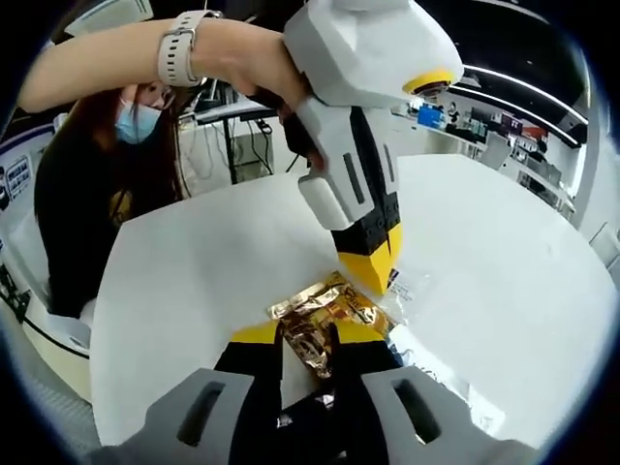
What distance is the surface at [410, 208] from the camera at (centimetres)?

Maybe 25.3 cm.

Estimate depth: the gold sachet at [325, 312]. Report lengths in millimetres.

132 mm.

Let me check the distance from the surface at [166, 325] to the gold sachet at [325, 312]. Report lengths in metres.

It comes to 0.120 m.

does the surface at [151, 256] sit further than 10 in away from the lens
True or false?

false

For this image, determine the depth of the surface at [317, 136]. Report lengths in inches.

3.3 in from the camera.

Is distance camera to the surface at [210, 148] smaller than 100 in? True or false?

true

